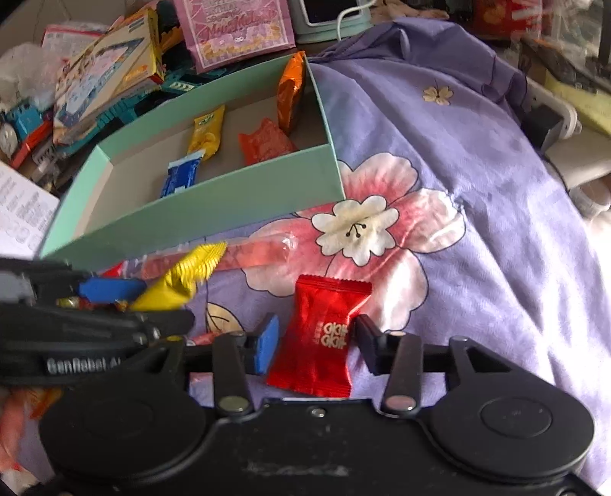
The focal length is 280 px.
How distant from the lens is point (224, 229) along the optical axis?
0.241m

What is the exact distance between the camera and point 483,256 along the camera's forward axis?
173mm

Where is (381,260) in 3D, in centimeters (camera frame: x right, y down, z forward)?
(4.4, 0.6, 19.0)

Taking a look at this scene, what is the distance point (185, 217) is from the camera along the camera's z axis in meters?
0.221

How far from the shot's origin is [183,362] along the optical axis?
0.075m

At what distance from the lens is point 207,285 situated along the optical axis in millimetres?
213

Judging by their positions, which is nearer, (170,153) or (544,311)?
(544,311)

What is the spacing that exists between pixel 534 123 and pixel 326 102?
0.263m

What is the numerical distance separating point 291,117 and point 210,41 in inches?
13.66

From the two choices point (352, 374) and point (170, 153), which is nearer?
point (352, 374)

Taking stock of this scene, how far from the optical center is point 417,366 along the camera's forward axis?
0.071m

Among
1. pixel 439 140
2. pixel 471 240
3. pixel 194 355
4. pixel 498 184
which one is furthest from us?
pixel 439 140

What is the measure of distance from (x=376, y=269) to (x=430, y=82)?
0.279 m

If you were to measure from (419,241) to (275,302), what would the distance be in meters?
0.108

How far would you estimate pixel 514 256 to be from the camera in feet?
0.551

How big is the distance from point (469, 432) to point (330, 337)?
3.83 inches

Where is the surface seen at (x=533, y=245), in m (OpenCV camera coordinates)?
(0.164, -0.005, 0.169)

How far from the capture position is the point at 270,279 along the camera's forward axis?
201mm

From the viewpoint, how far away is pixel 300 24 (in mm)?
437

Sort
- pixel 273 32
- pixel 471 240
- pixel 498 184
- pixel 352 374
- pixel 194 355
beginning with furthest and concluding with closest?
pixel 273 32
pixel 498 184
pixel 471 240
pixel 352 374
pixel 194 355

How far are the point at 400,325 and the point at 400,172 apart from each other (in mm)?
135

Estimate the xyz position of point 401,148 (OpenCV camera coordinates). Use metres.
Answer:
(0.080, -0.097, 0.249)

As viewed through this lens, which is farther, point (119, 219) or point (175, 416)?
point (119, 219)
